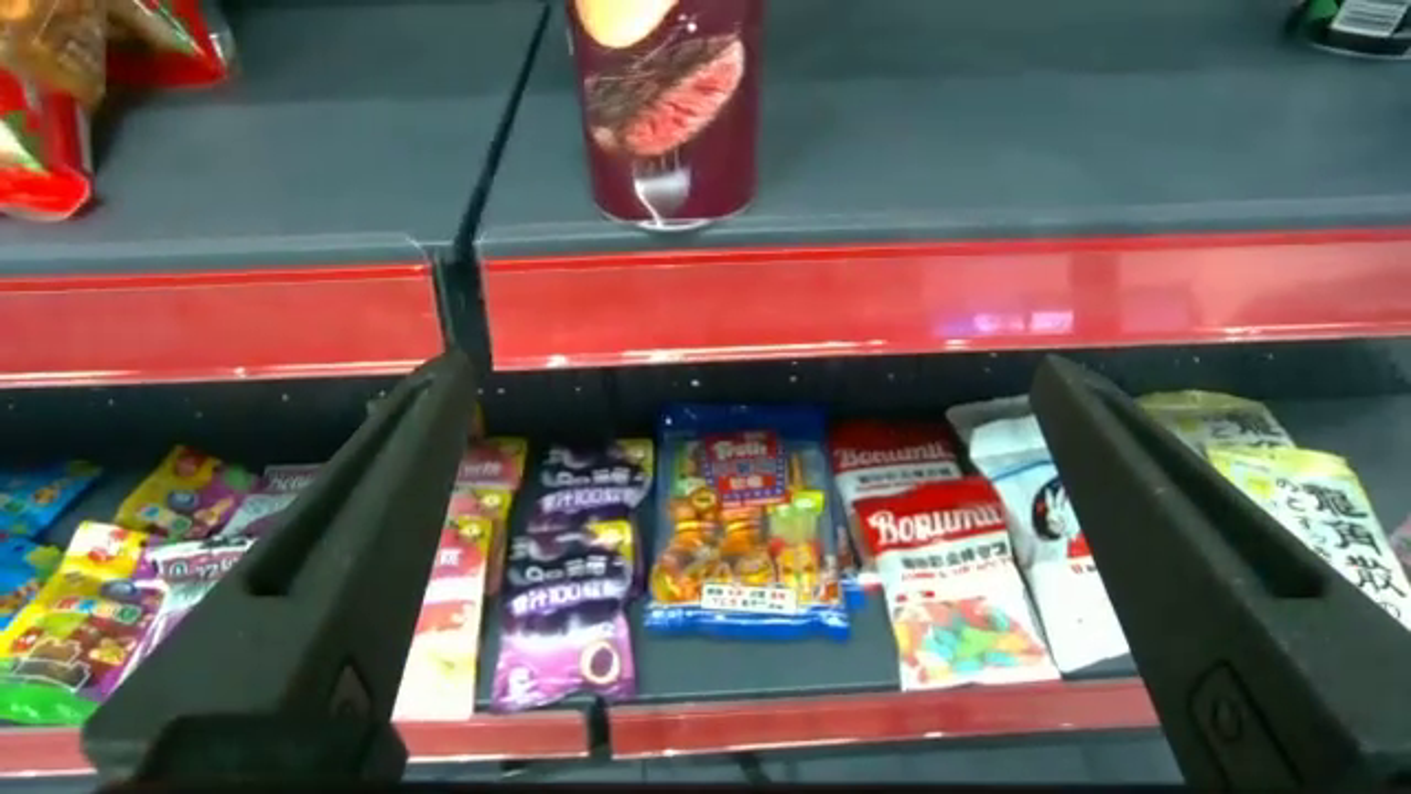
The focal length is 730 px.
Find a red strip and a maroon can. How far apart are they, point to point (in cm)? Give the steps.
Red strip: at (1026, 709), depth ≈ 57.6 cm
Maroon can: at (664, 51), depth ≈ 22.0 cm
Gap across the image ≈ 43.7 cm
Depth gap = 57.6 - 22.0 = 35.6 cm
Distance = sqrt(gap across the image^2 + depth gap^2) = sqrt(43.7^2 + 35.6^2) = 56.4 cm
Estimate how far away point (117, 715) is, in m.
0.065
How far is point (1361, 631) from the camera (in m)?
0.074
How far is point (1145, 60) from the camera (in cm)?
37.6
